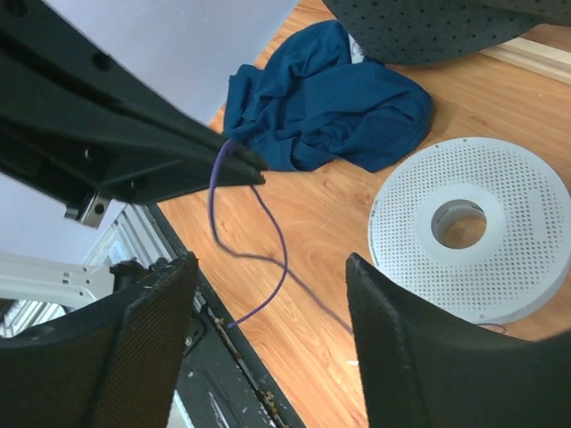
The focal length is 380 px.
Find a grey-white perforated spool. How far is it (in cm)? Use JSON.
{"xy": [471, 177], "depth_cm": 40.7}
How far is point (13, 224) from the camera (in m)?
0.76
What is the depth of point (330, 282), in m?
0.54
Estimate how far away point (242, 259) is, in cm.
64.1
